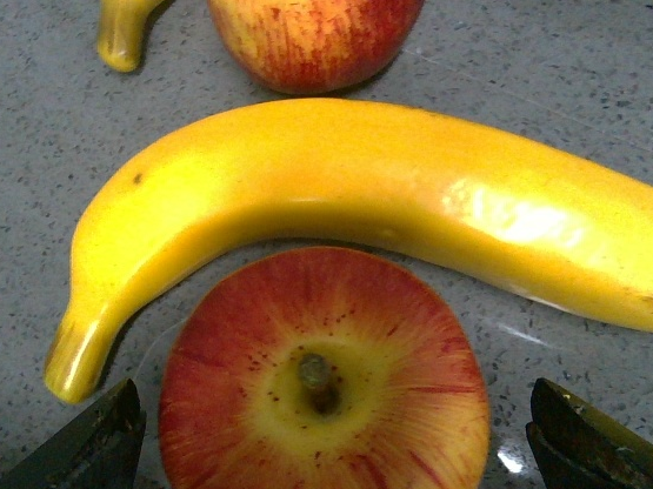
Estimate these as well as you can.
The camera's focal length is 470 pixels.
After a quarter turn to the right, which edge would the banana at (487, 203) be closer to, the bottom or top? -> bottom
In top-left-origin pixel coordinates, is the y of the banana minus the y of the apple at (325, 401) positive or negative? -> negative
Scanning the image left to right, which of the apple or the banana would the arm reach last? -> the banana
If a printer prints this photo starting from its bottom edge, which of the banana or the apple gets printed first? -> the apple
